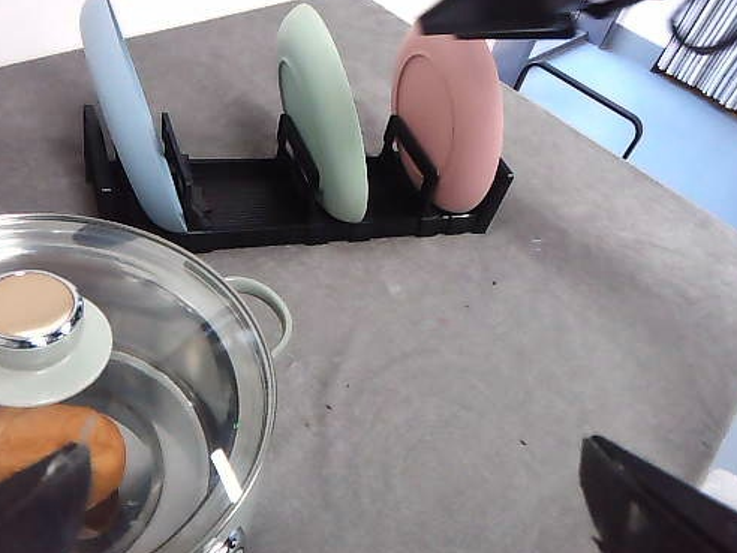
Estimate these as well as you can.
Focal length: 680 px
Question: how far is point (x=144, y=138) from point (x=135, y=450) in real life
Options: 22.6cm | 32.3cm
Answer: 22.6cm

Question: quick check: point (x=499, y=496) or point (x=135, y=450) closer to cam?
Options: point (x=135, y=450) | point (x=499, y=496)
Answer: point (x=135, y=450)

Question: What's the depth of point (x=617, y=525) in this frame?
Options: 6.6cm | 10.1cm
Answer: 10.1cm

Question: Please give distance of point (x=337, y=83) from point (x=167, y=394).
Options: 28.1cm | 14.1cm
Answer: 28.1cm

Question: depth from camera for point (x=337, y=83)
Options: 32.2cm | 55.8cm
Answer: 55.8cm

